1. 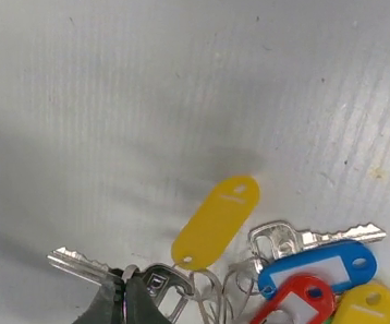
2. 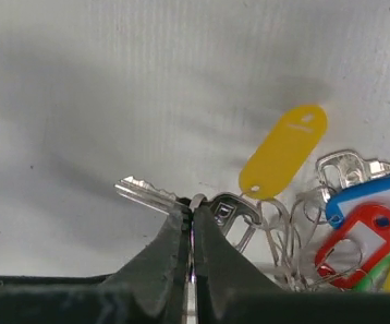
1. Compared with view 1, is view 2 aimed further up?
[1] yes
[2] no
[2] no
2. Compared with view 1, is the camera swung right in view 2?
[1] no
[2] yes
[1] no
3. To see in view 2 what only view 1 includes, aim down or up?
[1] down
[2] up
[2] up
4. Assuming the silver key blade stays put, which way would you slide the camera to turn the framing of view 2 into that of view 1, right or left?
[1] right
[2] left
[1] right
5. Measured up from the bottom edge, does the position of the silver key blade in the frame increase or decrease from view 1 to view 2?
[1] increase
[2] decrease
[1] increase
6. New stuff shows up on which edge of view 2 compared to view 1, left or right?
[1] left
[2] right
[1] left
